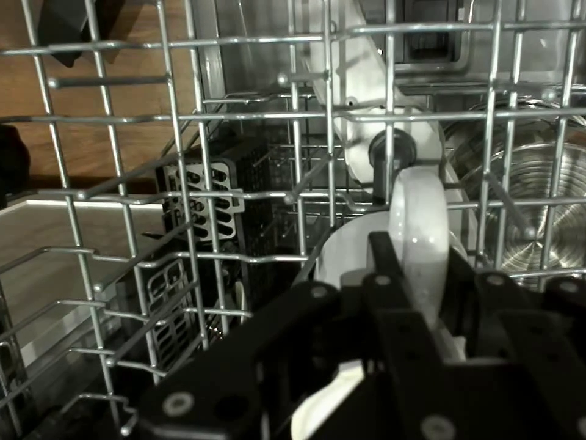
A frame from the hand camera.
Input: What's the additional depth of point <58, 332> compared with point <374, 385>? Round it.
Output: Roughly 0.36 m.
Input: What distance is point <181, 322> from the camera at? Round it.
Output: Roughly 0.52 m.
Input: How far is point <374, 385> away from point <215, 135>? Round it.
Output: Roughly 0.56 m.
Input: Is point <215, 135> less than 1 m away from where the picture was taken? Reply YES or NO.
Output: YES.
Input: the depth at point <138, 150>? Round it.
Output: Roughly 0.97 m.
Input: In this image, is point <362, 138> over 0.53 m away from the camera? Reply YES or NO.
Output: NO.
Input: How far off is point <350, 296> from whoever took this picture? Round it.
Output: Roughly 0.13 m.
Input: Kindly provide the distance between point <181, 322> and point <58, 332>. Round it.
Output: Roughly 0.12 m.
